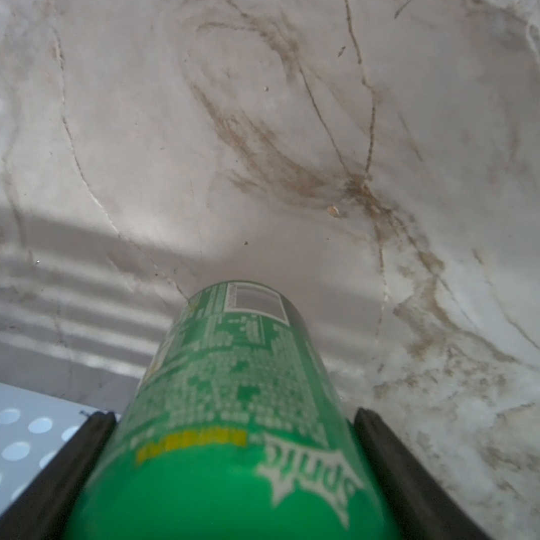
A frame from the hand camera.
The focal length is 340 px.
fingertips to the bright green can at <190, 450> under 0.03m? No
